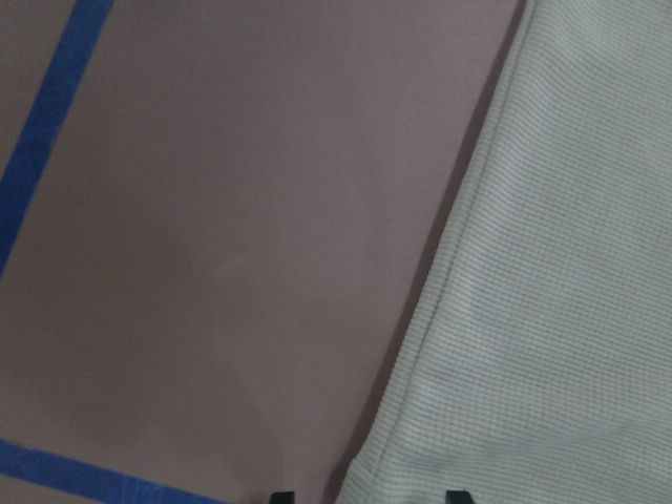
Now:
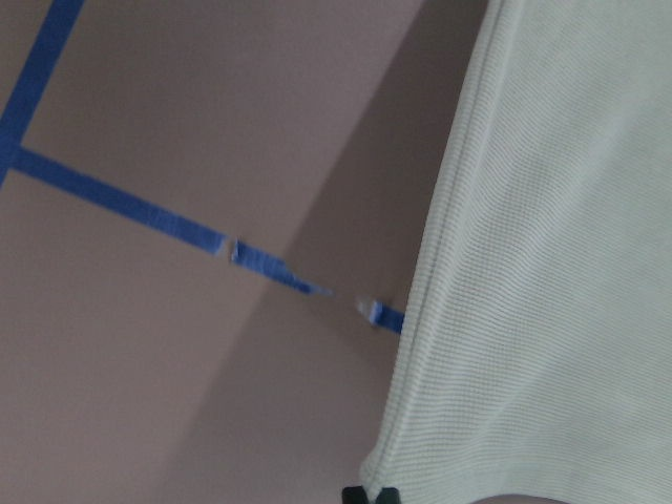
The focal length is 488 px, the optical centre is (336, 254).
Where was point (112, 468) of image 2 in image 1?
out of view
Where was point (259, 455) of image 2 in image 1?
out of view
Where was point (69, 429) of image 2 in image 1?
out of view
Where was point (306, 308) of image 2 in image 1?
out of view
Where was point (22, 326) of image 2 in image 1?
out of view
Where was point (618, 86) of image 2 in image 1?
out of view
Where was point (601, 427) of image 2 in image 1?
out of view
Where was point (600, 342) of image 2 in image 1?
out of view
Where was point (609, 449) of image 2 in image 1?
out of view
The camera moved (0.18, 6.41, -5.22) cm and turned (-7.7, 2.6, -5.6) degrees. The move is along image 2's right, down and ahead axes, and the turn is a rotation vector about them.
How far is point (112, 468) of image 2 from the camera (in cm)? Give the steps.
Same point in image 1: out of view, so can't triangulate
Estimated depth ≈ 22.4 cm
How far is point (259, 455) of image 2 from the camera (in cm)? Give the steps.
Same point in image 1: out of view, so can't triangulate
Estimated depth ≈ 23.7 cm
